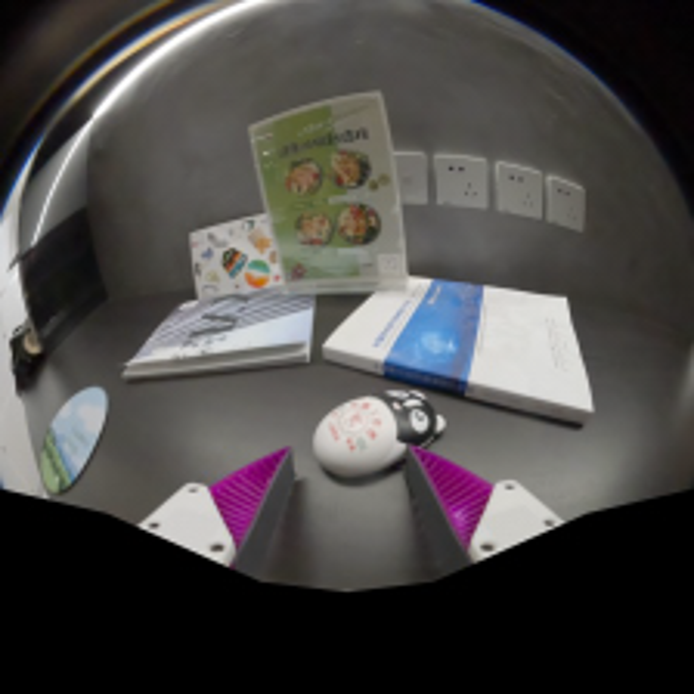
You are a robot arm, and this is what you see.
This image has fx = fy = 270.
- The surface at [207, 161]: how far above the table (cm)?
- 30.4cm.
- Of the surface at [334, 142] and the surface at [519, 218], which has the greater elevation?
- The surface at [334, 142].
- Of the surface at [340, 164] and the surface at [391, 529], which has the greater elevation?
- The surface at [340, 164].
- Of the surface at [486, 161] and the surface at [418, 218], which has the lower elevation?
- The surface at [418, 218].
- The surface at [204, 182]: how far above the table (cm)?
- 25.5cm.
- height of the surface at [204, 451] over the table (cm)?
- 0.0cm.
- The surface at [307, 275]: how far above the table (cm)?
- 4.5cm.
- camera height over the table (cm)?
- 18.9cm.
